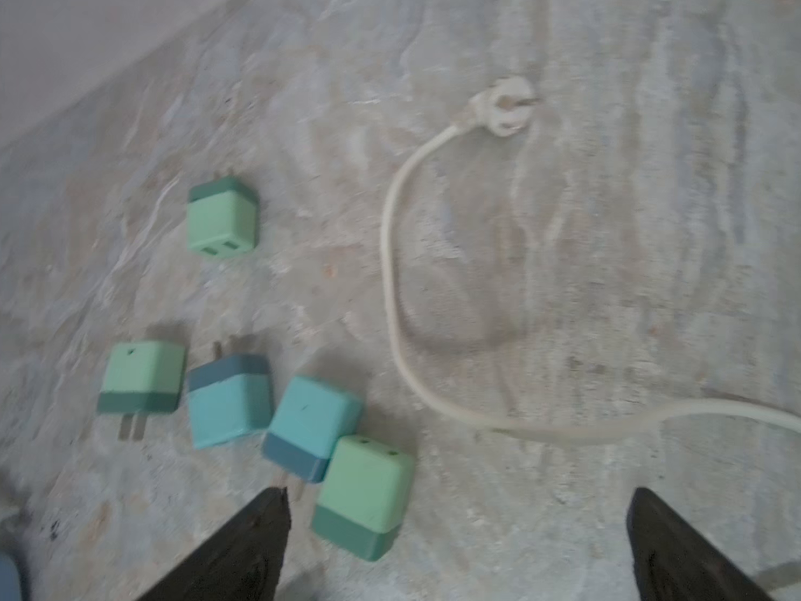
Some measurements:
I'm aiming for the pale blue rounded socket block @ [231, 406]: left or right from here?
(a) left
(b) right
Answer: a
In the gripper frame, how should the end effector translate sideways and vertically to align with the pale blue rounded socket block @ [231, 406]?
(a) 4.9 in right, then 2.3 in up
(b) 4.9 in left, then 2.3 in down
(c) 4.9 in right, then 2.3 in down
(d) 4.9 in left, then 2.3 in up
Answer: b
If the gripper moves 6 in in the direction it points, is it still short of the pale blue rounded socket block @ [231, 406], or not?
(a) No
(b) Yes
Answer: a
